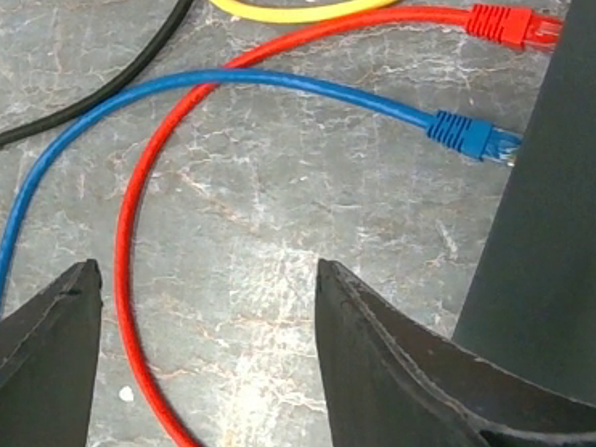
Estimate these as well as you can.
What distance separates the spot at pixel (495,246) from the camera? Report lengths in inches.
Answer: 9.5 inches
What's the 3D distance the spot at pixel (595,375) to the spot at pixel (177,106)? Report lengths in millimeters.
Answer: 197 millimeters
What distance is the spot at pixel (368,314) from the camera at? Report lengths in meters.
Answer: 0.111 meters
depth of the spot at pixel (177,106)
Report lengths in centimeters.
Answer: 31.3 centimeters
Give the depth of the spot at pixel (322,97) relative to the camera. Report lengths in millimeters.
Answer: 294 millimeters
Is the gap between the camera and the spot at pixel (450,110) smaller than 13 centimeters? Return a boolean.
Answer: false
